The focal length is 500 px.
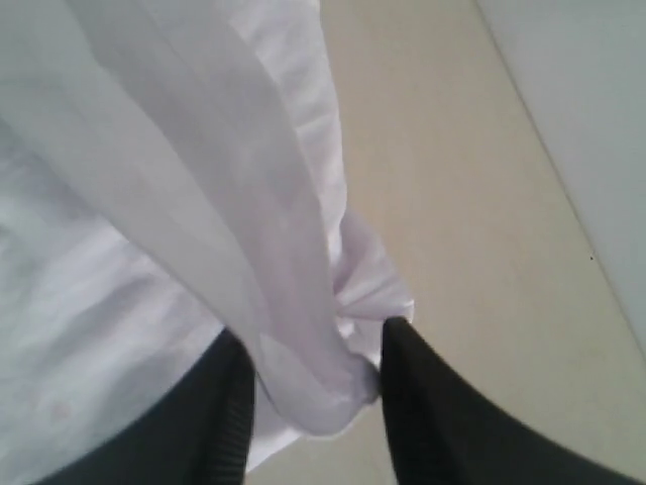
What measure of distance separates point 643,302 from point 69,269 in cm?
26.0

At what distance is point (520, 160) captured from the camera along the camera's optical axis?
251mm

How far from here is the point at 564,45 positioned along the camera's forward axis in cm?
23.1

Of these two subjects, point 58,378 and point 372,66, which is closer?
point 58,378

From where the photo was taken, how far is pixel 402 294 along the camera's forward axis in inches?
6.98

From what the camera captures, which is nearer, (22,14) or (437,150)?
(22,14)

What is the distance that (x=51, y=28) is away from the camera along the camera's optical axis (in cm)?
14.3

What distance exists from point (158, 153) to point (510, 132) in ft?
0.58

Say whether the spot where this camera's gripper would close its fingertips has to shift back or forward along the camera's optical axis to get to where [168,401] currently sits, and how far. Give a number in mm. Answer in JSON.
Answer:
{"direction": "back", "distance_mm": 39}

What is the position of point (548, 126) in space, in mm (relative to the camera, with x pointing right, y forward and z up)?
(115, 253, 48)

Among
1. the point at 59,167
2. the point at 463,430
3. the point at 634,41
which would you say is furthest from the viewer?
the point at 634,41

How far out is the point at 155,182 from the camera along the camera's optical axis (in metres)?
0.15

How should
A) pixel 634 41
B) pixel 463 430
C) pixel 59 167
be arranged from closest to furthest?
pixel 463 430 < pixel 59 167 < pixel 634 41

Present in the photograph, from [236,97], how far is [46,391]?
102 mm

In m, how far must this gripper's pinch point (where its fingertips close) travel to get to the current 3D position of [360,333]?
0.05

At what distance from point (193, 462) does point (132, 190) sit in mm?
101

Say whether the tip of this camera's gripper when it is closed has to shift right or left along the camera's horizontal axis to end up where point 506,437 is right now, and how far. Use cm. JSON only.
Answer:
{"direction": "right", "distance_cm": 2.6}

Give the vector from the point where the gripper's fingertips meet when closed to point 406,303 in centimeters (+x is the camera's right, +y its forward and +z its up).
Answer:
(3.1, 5.7, 0.3)

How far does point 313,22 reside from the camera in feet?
0.61

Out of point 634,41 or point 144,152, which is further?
point 634,41

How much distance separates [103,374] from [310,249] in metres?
0.07

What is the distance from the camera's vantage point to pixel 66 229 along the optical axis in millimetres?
148

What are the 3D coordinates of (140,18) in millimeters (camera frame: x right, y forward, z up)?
(-55, 152, 61)

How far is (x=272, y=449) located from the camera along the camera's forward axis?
151mm

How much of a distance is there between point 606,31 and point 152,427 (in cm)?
23.3

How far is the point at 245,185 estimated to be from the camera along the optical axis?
15.6 centimetres

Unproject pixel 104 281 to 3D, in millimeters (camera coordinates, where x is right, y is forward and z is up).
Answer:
(-67, 155, -19)
